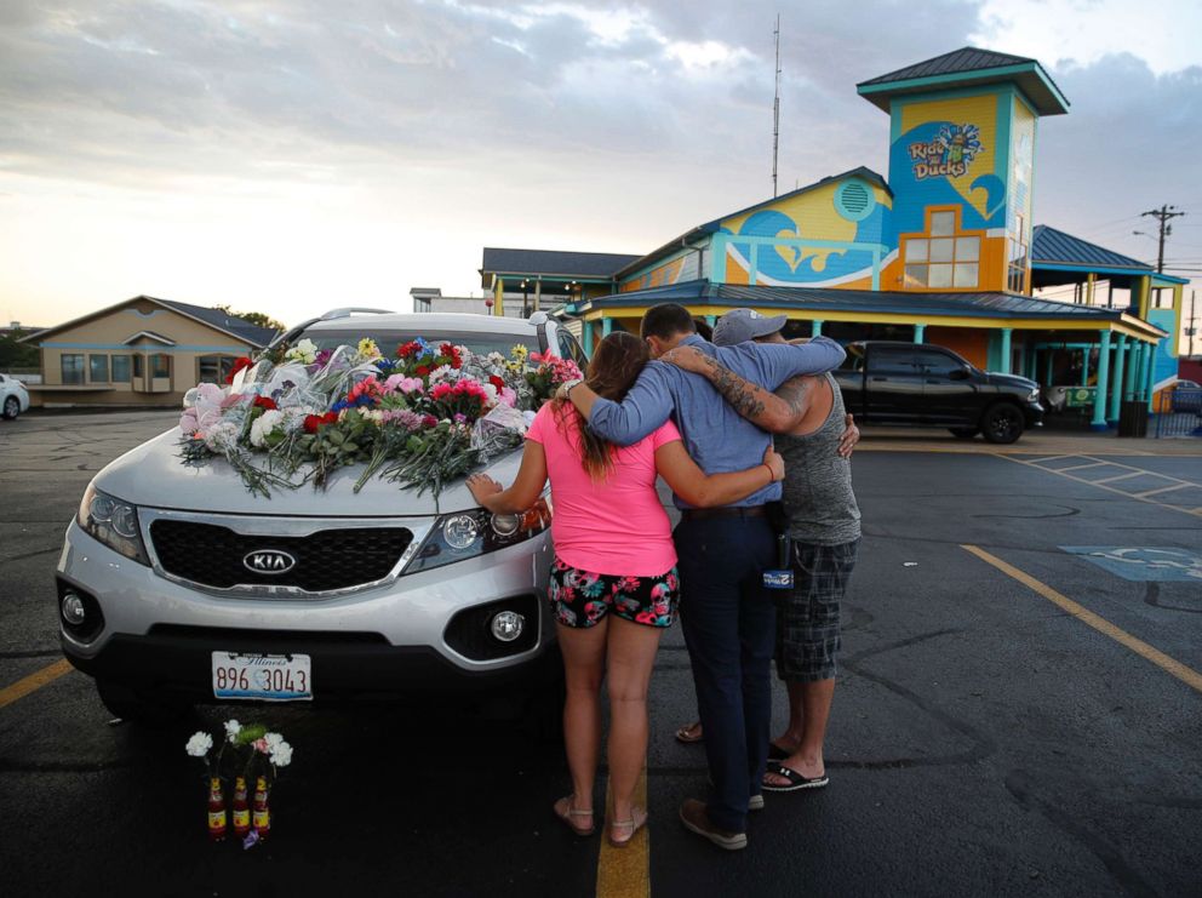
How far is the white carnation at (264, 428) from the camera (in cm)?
351.0
